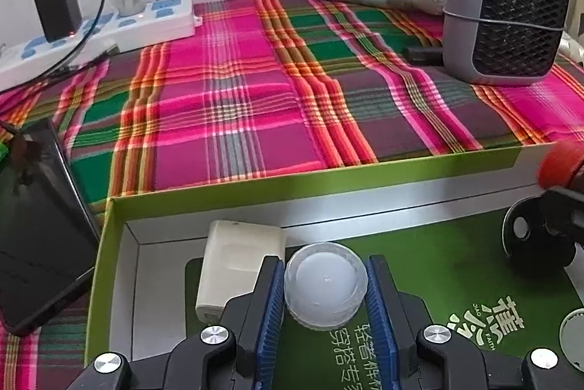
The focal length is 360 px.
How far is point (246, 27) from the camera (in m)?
0.344
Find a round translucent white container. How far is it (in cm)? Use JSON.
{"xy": [327, 278], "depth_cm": 11.0}
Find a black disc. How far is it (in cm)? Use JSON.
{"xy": [536, 251], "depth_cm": 14.8}
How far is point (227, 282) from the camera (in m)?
0.125
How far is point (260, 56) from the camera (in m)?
0.297
